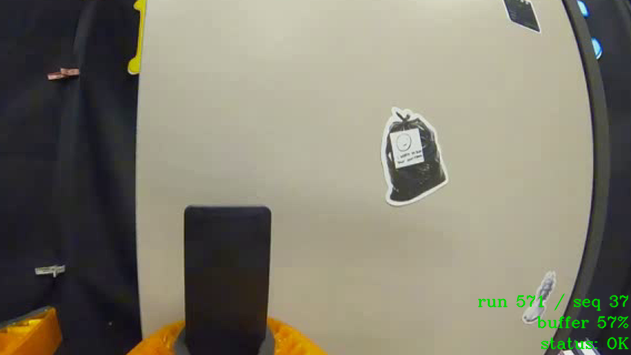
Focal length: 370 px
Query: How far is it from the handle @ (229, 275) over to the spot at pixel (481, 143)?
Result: 5.8 in.
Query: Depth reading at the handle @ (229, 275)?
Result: 4.9 in.
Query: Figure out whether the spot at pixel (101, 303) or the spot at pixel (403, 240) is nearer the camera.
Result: The spot at pixel (403, 240).
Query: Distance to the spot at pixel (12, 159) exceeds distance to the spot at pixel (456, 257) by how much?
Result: 20.4 in.
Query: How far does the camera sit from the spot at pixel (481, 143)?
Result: 7.1 in.
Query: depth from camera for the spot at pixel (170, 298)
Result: 5.7 in.
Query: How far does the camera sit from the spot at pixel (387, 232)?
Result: 6.7 in.
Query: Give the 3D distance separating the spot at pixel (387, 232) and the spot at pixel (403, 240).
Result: 0.4 in.
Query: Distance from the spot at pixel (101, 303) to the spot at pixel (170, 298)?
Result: 38.7 in.
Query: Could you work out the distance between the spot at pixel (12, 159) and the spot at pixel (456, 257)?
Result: 40.2 in.
